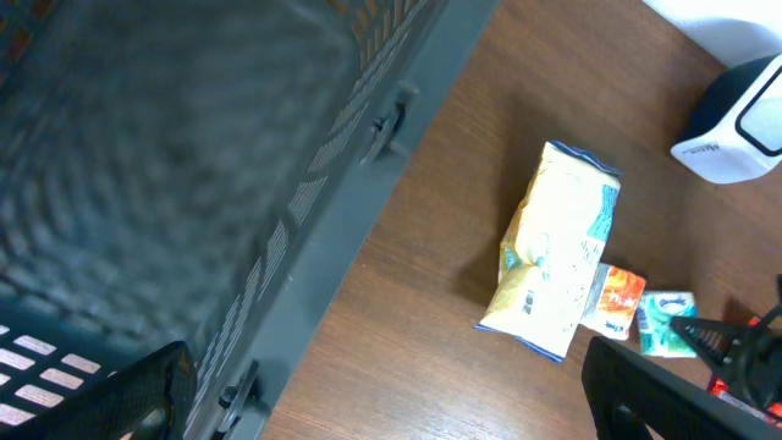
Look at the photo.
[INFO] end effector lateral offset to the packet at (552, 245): Right: 0.170 m
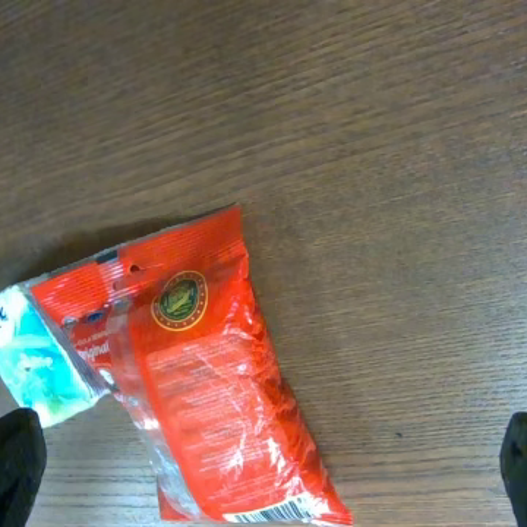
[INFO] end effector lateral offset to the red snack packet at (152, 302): Left: 0.055 m
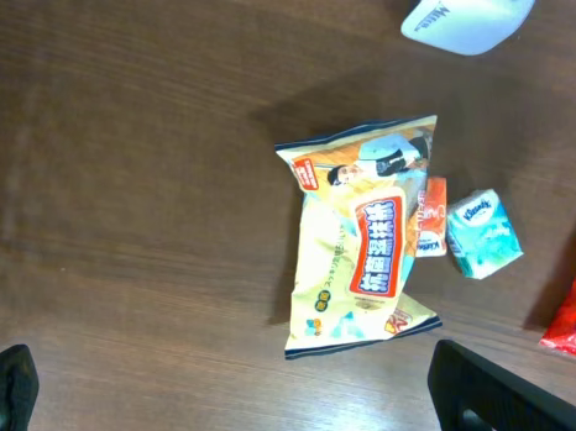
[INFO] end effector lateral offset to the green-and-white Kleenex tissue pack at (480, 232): Right: 0.231 m
